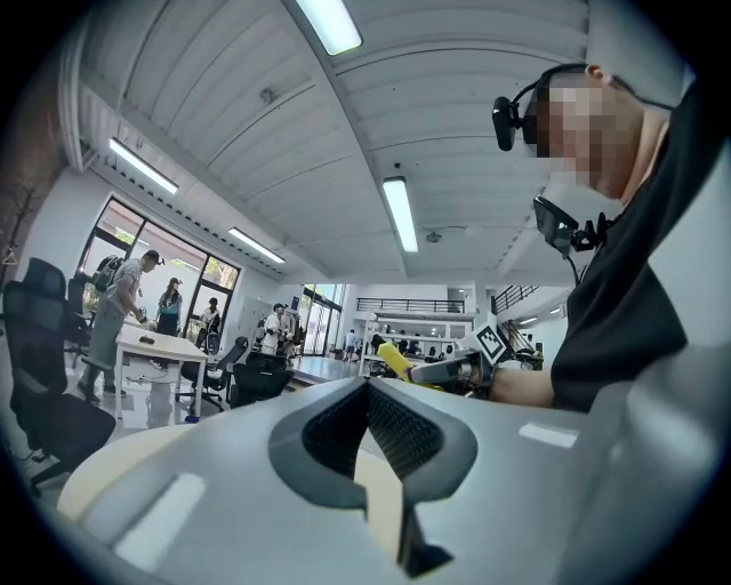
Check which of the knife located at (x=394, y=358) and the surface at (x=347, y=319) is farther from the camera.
The surface at (x=347, y=319) lies farther out.

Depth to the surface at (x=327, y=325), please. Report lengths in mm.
It's 5058mm away.

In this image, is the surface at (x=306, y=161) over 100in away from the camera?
No

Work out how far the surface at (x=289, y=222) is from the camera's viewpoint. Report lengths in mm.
It's 2571mm away.

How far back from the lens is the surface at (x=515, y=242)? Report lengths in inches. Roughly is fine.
About 83in.

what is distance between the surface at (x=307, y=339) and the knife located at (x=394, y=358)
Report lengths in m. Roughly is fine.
4.91m or so.

